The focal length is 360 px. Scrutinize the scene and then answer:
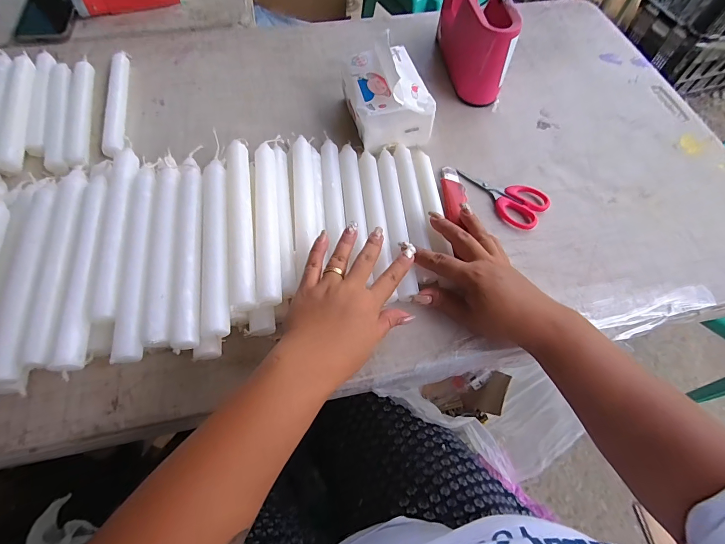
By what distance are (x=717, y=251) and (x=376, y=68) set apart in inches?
17.91

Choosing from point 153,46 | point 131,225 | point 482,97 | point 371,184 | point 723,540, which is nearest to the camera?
point 723,540

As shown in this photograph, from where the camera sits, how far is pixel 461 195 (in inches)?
16.84

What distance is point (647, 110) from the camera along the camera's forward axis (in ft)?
1.694

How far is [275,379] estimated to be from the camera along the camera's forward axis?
0.258 meters

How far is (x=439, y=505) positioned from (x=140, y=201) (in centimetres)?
43.8

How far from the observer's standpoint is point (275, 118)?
0.501 meters

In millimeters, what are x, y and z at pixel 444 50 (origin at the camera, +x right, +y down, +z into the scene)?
(127, -343, 561)

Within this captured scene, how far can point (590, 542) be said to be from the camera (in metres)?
0.200

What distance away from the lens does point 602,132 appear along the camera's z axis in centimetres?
50.5

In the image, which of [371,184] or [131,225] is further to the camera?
[371,184]

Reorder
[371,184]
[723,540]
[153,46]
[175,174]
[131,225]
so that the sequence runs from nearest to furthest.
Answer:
[723,540]
[131,225]
[175,174]
[371,184]
[153,46]

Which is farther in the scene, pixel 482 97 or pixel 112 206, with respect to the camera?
pixel 482 97

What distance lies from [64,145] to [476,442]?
2.191 feet

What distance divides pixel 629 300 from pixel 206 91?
1.951ft

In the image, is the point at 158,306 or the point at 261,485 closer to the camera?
the point at 261,485

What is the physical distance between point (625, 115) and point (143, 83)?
0.687 m

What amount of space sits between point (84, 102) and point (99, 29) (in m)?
0.190

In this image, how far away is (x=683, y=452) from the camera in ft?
0.916

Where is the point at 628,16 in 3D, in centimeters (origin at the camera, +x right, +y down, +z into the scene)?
(117.4, -112.5, 159.4)

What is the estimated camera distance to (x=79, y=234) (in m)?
0.336

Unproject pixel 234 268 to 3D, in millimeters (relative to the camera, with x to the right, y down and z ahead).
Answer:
(-114, -3, 324)

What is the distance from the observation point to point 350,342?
28.5cm
